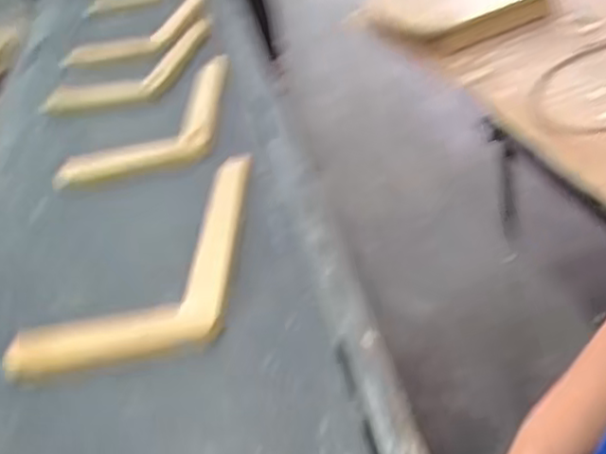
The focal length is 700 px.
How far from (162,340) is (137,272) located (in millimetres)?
292

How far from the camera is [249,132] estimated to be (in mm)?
1355

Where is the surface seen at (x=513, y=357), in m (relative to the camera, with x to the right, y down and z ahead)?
(0.487, 0.303, 1.621)

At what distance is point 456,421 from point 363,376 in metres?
0.78

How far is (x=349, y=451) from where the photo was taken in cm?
78.0

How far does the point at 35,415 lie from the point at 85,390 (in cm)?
6.7

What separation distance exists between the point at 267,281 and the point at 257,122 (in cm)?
51.1

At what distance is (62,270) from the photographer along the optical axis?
46.75 inches

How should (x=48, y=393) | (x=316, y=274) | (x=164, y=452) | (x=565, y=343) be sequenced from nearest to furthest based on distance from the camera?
(x=164, y=452) < (x=48, y=393) < (x=316, y=274) < (x=565, y=343)

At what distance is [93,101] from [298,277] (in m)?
0.82

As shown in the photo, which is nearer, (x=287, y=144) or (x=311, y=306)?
(x=311, y=306)

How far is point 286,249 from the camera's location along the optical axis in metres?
1.07

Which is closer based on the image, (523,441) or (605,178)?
(523,441)

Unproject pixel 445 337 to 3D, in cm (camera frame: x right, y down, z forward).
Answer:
(34.1, 26.4, 167.9)

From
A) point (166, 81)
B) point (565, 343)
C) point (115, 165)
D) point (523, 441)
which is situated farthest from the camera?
point (565, 343)

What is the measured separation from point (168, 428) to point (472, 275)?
52.09 inches

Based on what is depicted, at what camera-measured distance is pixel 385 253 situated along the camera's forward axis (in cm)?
207.6

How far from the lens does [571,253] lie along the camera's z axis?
6.362 ft

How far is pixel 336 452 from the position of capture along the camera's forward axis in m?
0.78

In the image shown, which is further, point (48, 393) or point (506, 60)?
point (506, 60)

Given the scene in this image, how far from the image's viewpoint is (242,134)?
1.33 metres

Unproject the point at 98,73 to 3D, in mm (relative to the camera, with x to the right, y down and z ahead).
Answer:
(-509, -382, 1731)

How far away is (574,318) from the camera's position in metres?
1.65
